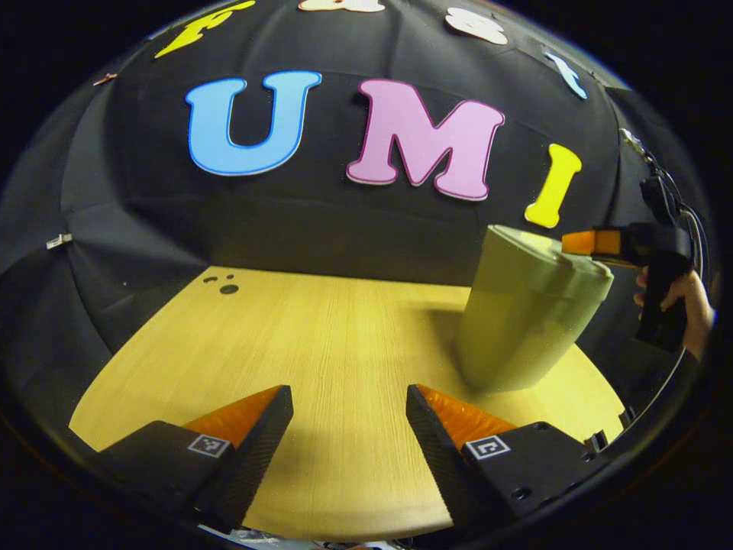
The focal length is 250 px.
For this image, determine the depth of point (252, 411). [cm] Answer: 10.0 centimeters.
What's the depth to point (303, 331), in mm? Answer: 483 millimeters.
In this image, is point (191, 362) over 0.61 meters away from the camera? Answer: No.
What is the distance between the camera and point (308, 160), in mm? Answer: 492 millimeters.
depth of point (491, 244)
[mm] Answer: 365 millimeters.
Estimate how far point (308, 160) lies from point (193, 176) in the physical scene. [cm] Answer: 31.5 centimeters.
